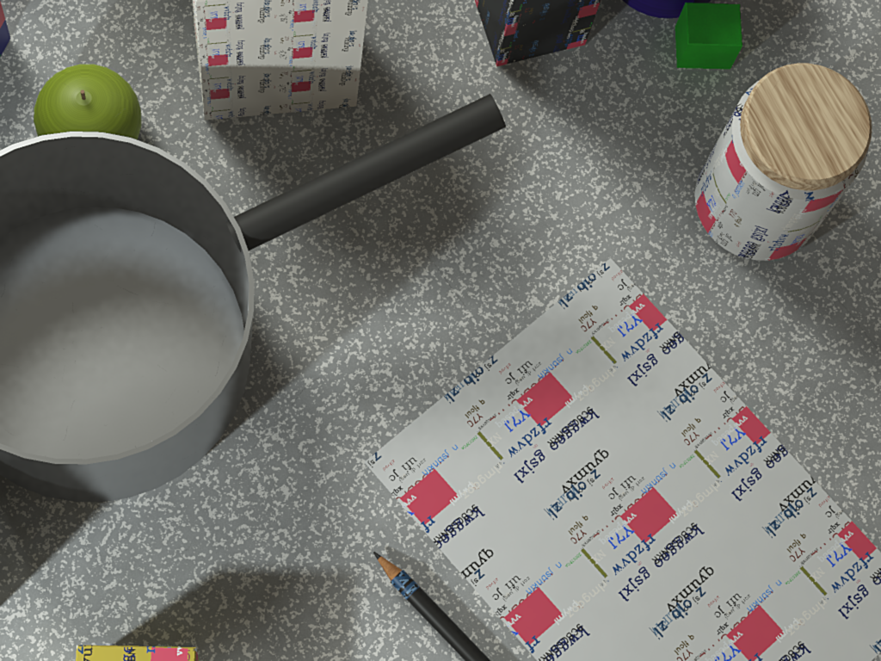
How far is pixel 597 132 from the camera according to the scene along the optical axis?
136.4cm

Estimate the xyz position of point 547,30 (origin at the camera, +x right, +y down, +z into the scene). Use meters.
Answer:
(0.069, -0.194, 1.338)

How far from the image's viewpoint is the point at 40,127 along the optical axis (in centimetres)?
128.7

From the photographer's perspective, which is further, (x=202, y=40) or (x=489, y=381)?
(x=489, y=381)

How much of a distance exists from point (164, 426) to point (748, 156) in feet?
1.29

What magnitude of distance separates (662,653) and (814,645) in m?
0.10

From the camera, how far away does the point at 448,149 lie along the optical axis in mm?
1209

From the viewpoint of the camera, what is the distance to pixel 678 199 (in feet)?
4.45

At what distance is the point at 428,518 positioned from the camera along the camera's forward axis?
50.39 inches

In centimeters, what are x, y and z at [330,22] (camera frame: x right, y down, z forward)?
(-6.5, -18.2, 122.7)

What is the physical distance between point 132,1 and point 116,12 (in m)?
0.01

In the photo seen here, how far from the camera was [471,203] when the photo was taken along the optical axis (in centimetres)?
134.3

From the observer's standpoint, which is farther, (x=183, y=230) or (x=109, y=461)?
(x=183, y=230)

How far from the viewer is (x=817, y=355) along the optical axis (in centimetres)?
133.2

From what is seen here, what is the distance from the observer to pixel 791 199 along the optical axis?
4.051 ft

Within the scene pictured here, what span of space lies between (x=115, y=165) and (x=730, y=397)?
0.41 meters
